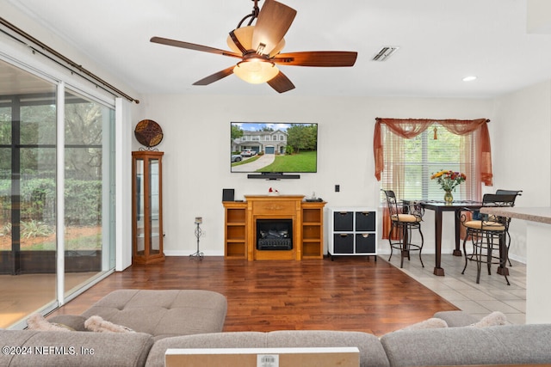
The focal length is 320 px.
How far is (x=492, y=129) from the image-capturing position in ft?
17.8

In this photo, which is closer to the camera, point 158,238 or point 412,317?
point 412,317

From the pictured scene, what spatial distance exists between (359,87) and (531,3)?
3105mm

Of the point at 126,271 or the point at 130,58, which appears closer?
the point at 130,58

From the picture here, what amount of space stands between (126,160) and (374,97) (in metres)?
3.98

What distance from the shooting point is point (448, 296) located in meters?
3.44

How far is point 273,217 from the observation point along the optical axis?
16.4 ft

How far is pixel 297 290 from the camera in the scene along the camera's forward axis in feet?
11.7

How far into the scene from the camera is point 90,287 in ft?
12.2

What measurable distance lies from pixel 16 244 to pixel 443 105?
5.91 m

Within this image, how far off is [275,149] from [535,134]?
12.3 ft

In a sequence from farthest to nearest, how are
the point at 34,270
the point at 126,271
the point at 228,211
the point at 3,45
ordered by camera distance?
the point at 228,211 → the point at 126,271 → the point at 34,270 → the point at 3,45

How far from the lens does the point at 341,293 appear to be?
350 cm

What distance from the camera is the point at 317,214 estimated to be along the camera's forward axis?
17.3ft

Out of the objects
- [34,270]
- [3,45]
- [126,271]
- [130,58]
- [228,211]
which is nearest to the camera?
[3,45]

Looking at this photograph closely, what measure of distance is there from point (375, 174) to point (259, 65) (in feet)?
12.1

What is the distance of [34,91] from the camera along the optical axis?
280 centimetres

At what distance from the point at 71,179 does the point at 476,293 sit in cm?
451

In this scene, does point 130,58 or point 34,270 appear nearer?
point 34,270

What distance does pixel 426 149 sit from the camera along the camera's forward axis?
5406 mm

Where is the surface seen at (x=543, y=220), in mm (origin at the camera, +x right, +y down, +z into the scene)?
(1274, 176, 1534)

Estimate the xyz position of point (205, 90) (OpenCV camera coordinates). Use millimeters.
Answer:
(-1084, -1436, 4988)

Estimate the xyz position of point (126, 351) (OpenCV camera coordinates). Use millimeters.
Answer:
(-417, 468, 901)
